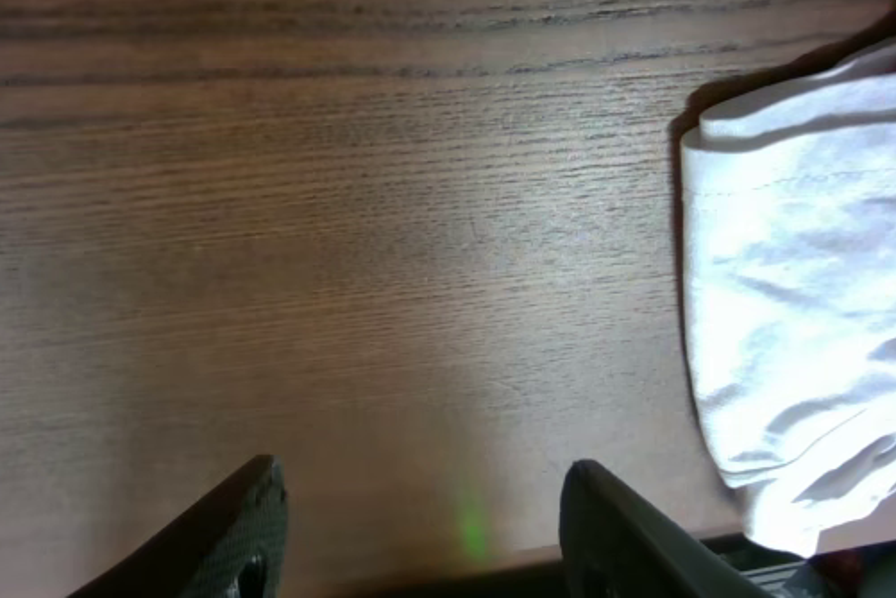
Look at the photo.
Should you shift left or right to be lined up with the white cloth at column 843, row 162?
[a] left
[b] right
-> b
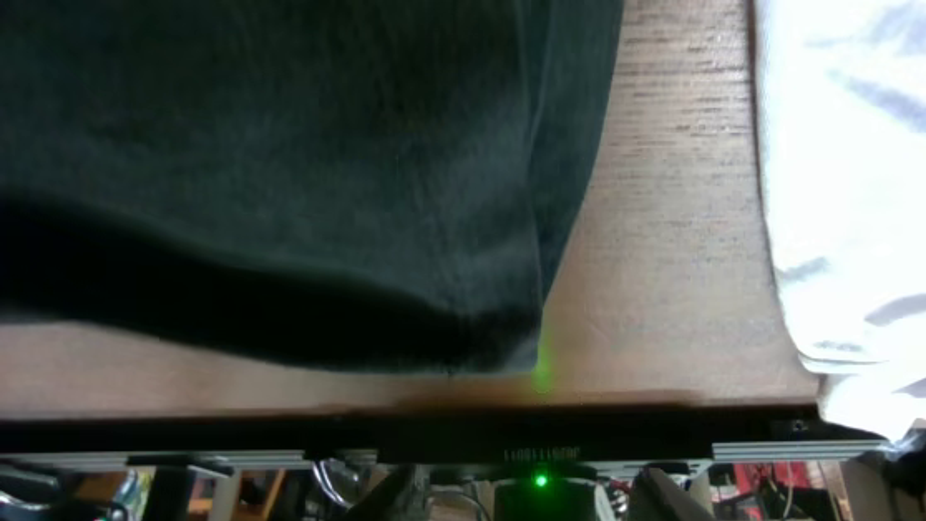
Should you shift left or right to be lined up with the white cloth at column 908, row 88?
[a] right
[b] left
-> a
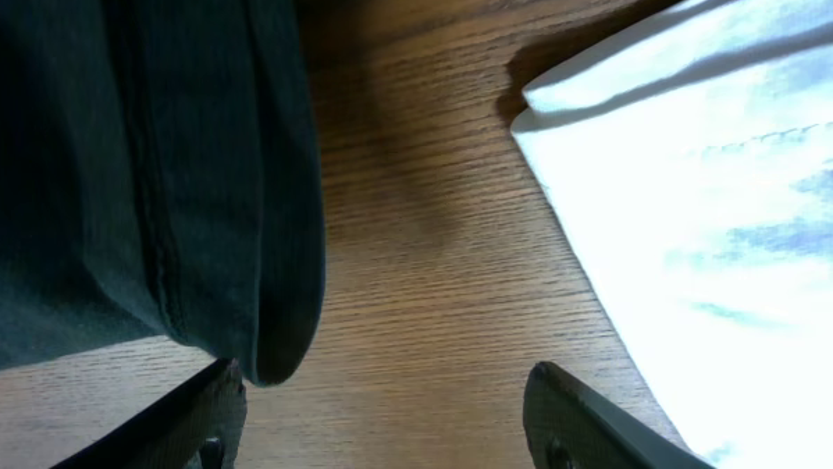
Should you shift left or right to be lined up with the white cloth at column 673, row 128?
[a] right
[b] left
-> a
